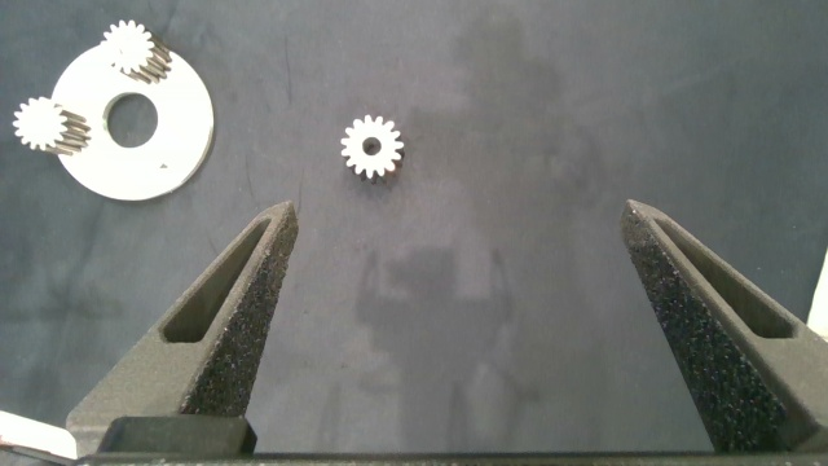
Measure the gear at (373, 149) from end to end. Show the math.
Physical size ≈ 4.7 cm
Endpoints: (361, 121), (384, 174)
Size in pixels = sqrt((384 - 361)^2 + (174 - 121)^2) = 58 px
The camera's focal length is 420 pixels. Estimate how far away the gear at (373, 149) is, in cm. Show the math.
Distance from the camera = focal length * physical size / size in pixels = 420 * 4.7 / 58 = 34.0 cm
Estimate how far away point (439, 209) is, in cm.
36.6
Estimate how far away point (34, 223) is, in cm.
37.0
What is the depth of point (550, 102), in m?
0.367
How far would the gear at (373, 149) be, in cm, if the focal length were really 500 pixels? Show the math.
Distance from the camera = focal length * physical size / size in pixels = 500 * 4.7 / 58 = 40.5 cm
